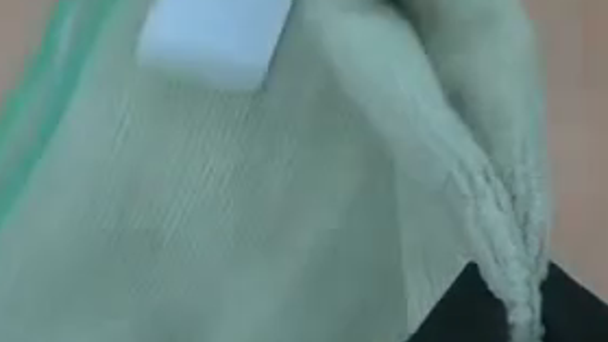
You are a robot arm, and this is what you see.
Operator: Is the distance from the camera to the spot at pixel [402, 271] smaller than the distance from the camera to the spot at pixel [541, 72]?
Robot: yes
Operator: Camera-wise, the spot at pixel [480, 88] or the spot at pixel [168, 292], which is closer?
Robot: spot at pixel [480, 88]
Operator: Estimate the camera's range to the spot at pixel [325, 253]. Measure in mm.
Robot: 195
Operator: From this vantage point, how far off is the spot at pixel [284, 86] (mm)?
Robot: 213
Operator: I want to know how far the spot at pixel [284, 20] is from the camera. Measure in mm.
Robot: 221
